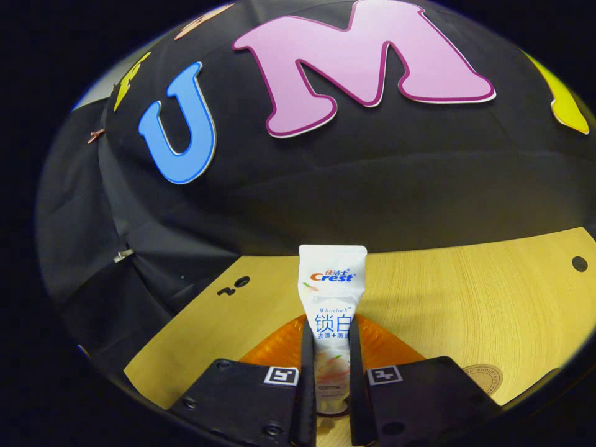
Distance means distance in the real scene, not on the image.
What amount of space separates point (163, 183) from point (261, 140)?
1.385 ft

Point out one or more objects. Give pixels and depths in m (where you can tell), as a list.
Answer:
- coaster (486, 377)
- toothpaste (331, 310): 0.116 m

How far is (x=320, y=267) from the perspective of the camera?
5.21 inches

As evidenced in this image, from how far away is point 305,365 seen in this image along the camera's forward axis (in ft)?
0.240

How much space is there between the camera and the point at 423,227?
12.99 inches

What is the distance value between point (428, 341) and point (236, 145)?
0.490 metres

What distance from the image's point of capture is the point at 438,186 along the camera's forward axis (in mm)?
263

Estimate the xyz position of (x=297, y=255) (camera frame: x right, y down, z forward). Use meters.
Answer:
(-0.004, 0.105, 0.570)

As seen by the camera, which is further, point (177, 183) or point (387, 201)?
point (177, 183)

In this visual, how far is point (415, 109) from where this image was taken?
0.200m

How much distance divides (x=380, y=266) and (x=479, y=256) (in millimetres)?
218

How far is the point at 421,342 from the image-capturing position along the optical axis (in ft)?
0.624

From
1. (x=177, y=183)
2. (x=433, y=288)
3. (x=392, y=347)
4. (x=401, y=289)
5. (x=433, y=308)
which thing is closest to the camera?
(x=392, y=347)

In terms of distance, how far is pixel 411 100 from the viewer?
0.635ft

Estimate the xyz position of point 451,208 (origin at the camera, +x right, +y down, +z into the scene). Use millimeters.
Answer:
(270, -32, 276)

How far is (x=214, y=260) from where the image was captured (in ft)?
2.389

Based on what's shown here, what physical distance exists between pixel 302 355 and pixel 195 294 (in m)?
0.865

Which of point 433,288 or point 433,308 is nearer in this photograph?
point 433,308
